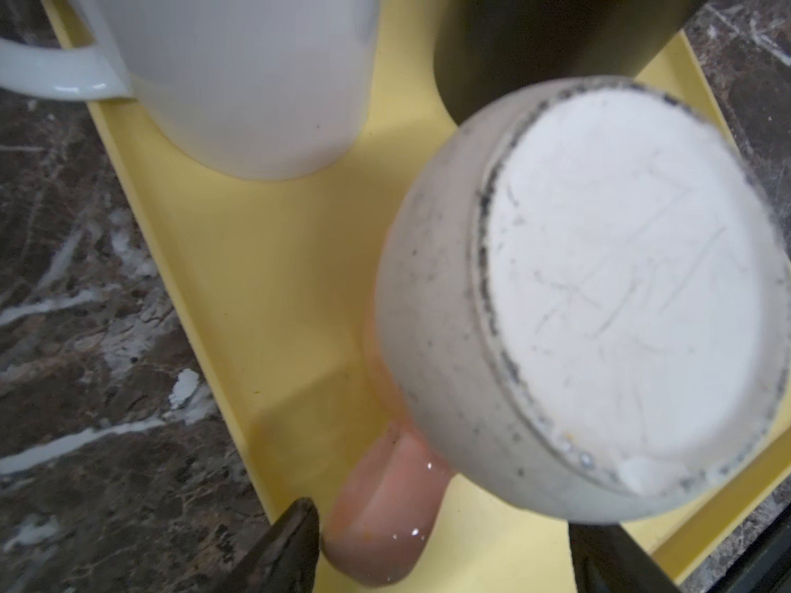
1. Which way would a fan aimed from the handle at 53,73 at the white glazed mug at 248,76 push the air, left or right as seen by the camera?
right
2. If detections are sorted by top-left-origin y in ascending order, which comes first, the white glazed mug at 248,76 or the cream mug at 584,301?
the white glazed mug
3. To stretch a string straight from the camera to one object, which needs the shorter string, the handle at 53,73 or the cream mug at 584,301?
the cream mug
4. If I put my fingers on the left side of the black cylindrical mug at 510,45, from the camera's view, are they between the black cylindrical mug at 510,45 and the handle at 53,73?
yes
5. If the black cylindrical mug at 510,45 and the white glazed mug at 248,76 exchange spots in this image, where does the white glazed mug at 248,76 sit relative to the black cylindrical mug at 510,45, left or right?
right
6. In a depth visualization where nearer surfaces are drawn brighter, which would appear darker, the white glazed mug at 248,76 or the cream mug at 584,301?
the white glazed mug
